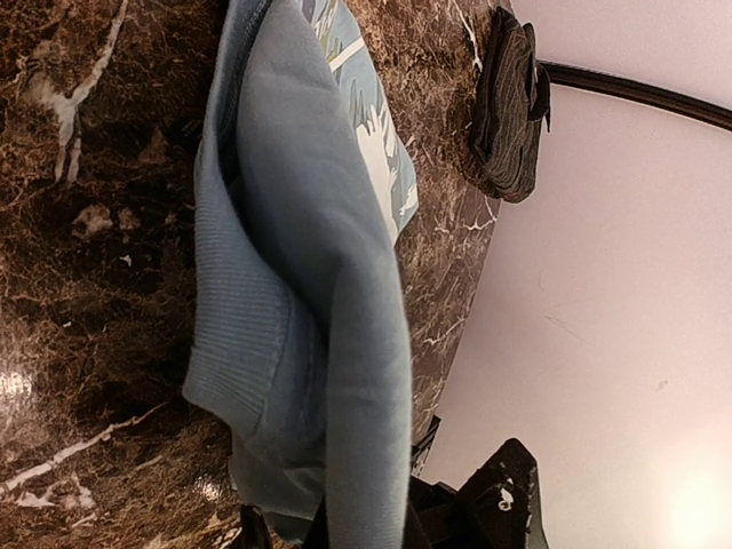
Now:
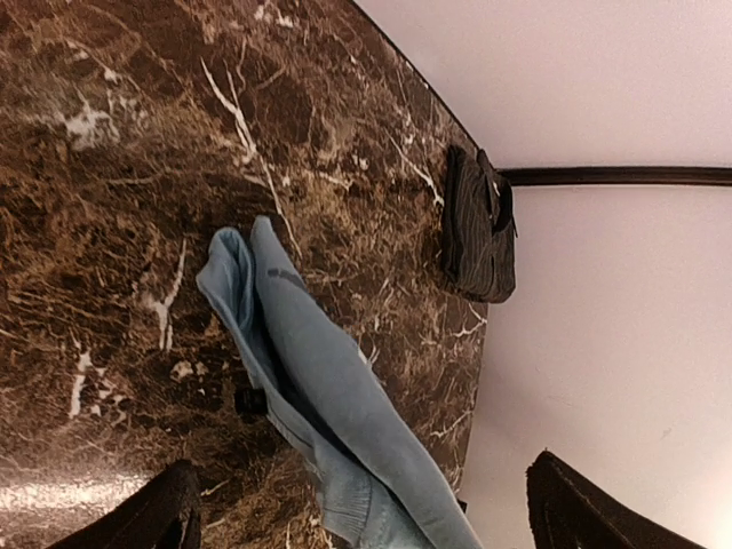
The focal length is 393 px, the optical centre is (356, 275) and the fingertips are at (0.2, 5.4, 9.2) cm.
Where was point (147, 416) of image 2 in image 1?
[29, 300]
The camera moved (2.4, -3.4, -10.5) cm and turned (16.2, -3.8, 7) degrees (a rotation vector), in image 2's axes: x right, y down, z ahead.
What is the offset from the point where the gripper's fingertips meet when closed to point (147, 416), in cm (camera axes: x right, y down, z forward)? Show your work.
Match in image 1: (29, 300)
Lens distortion: too large to triangulate
Depth by eye ~ 20.9 cm
Right of the camera ~ -12.9 cm
Down from the camera ~ 8.7 cm
Offset = (right, down, depth) - fingertips = (-12.9, 8.7, 20.9) - (0.2, 5.4, 9.2) = (-13.1, 3.3, 11.7) cm
Between the fingers? no
